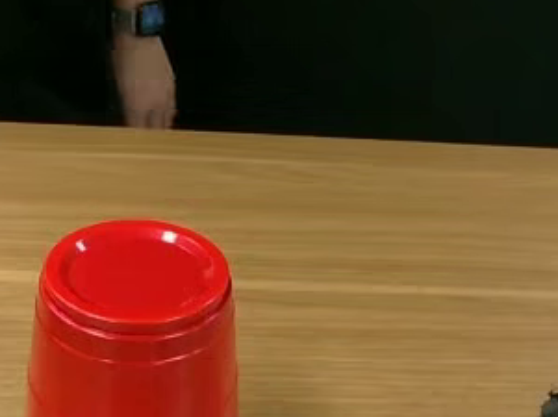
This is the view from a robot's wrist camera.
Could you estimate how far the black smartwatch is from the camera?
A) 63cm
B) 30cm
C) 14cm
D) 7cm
A)
